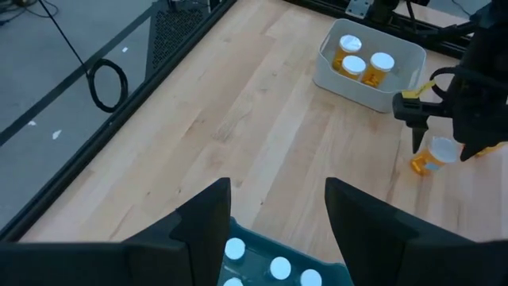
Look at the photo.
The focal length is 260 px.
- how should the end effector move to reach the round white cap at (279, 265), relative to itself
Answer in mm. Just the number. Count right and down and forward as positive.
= [20, 198, 156]
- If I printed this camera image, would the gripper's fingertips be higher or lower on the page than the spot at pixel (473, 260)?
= higher
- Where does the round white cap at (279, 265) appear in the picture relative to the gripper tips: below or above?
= below
